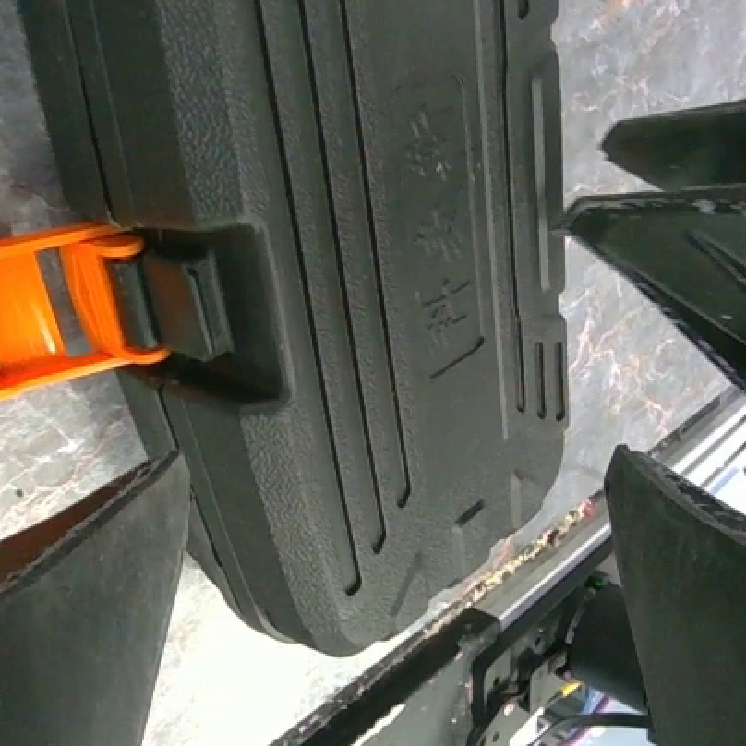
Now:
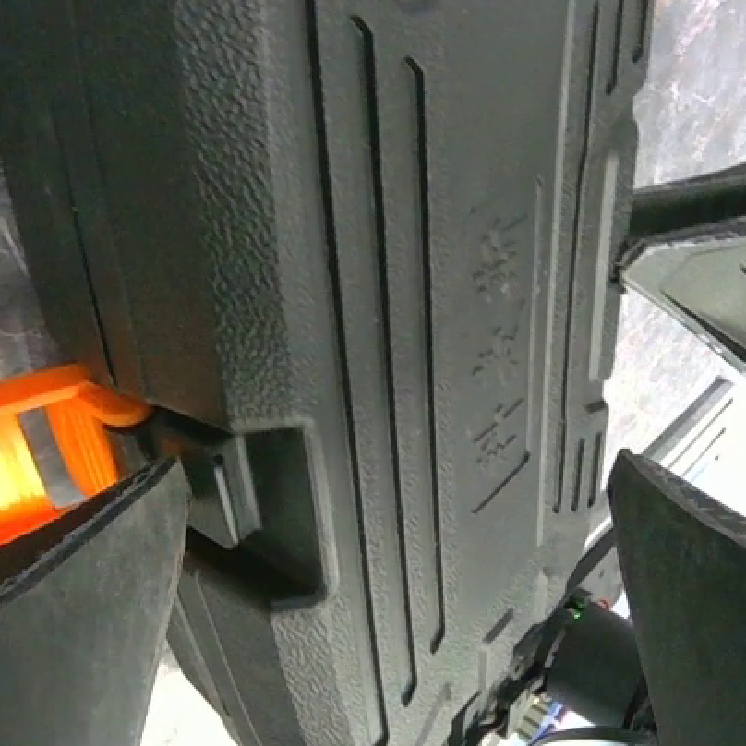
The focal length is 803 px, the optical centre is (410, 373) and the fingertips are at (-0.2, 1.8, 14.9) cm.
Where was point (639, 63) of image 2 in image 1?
out of view
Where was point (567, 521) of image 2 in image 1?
[535, 426]
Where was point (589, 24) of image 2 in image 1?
out of view
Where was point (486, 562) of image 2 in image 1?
[449, 435]
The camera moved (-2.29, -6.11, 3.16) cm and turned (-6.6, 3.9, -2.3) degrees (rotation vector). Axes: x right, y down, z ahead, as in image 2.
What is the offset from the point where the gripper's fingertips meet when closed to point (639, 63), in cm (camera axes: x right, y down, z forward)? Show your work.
In image 1: out of view, so can't triangulate
Depth: about 18.7 cm
Right of the camera = (x - centre x) * depth / focal length = (639 - 410) * 18.7 / 803 = 5.3 cm
Down from the camera = (y - centre y) * depth / focal length = (63 - 373) * 18.7 / 803 = -7.2 cm
From the fingertips = (right, down, depth) - fingertips = (5.3, -7.2, 18.7) - (-0.2, 1.8, 14.9) = (5.5, -9.0, 3.8) cm
Is that point where the fingertips would close? no
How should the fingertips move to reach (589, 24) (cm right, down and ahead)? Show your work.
In image 1: out of view, so can't triangulate
Depth: about 16.4 cm
Right of the camera = (x - centre x) * depth / focal length = (589 - 410) * 16.4 / 803 = 3.7 cm
Down from the camera = (y - centre y) * depth / focal length = (24 - 373) * 16.4 / 803 = -7.1 cm
From the fingertips = (right, down, depth) - fingertips = (3.7, -7.1, 16.4) - (-0.2, 1.8, 14.9) = (3.9, -8.9, 1.5) cm
Is that point where the fingertips would close? no
